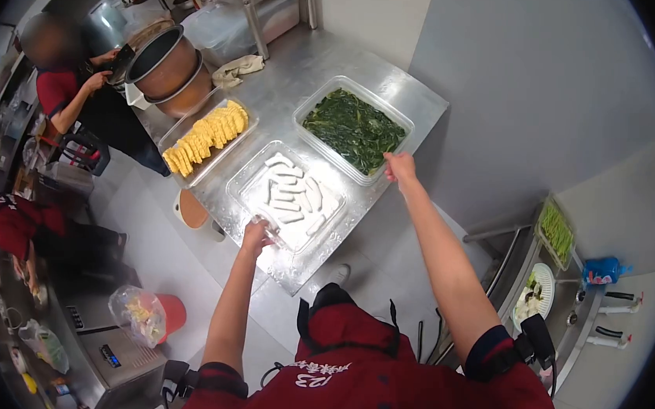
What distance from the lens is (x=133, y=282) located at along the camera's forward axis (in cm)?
118.1

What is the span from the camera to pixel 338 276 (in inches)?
50.15

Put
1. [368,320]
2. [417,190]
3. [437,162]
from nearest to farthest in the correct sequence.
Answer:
[417,190]
[368,320]
[437,162]

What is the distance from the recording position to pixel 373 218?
1263 mm

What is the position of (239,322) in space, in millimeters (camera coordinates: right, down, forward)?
(-147, 203, 352)

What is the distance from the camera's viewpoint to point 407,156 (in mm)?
495

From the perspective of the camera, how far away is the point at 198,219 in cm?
114.4

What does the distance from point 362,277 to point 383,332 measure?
88.8cm

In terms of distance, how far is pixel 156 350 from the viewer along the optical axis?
3.348 ft

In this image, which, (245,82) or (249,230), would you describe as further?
(245,82)

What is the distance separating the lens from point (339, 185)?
638 millimetres

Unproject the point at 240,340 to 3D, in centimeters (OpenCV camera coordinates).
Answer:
(-14.5, 23.2, 33.8)

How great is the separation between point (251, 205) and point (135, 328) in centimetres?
117.5

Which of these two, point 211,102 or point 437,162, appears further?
point 437,162

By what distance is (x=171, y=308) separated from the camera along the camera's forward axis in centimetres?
112.5

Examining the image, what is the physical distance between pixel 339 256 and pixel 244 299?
1.02 m

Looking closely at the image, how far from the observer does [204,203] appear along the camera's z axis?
2.107 ft

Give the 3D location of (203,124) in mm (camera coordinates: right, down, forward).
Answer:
(-377, -243, 628)

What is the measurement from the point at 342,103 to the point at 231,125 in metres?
0.33

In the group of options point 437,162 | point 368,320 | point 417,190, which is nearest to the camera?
point 417,190

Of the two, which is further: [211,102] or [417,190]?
[211,102]

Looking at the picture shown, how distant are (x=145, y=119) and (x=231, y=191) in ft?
1.96

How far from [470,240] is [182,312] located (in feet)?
6.14
